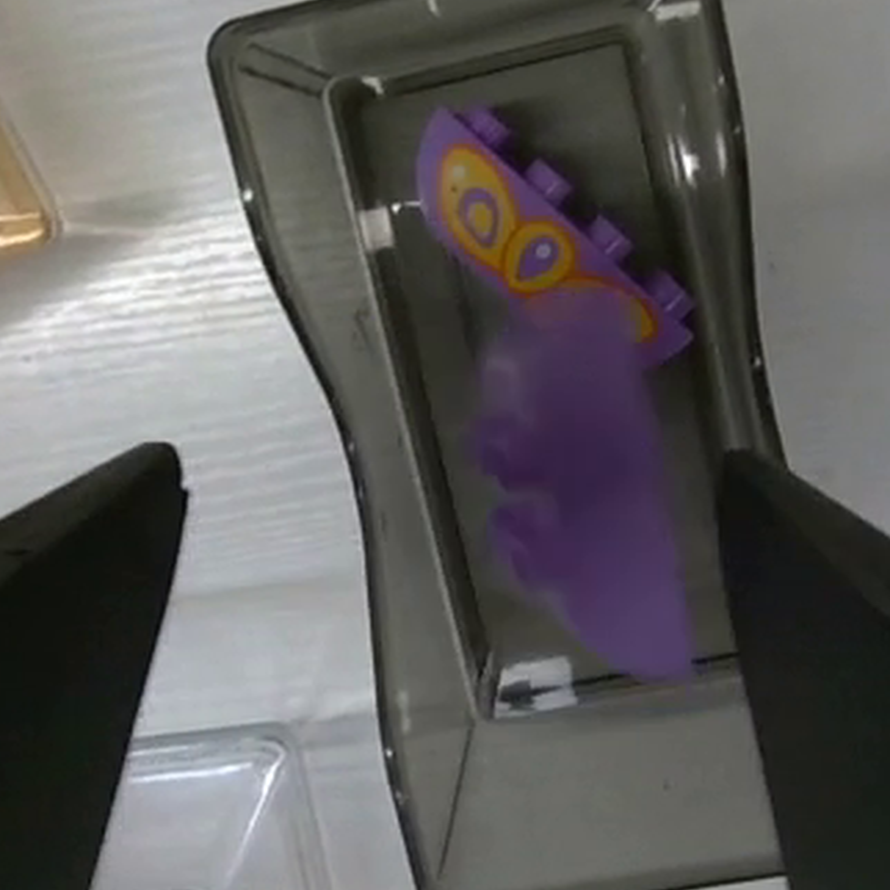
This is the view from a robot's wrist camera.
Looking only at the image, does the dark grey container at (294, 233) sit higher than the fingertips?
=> Yes.
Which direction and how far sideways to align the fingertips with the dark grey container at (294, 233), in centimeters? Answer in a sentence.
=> Lining my fingers up with the dark grey container at (294, 233) takes a sideways move of 2.6 centimeters left.
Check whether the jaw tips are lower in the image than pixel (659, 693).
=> No.
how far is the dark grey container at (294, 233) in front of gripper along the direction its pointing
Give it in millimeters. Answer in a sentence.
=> The fingertips would draw even with the dark grey container at (294, 233) after a forward move of 45 millimeters.
